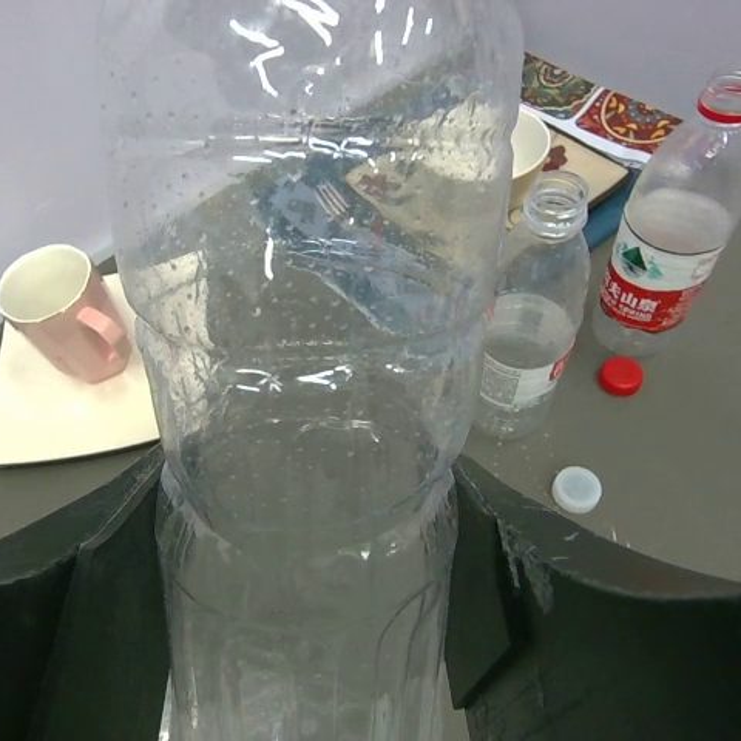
The distance from the camera to the bottle @ (689, 196) comes out to 14.5 inches.
The side of the gripper that the bottle @ (689, 196) is on is the right.
Compared with the jaws, the white cap @ (576, 490) is off to the right.
Measured sideways from the fingers, the position of the red cap @ (621, 377) is 9.7 inches right.
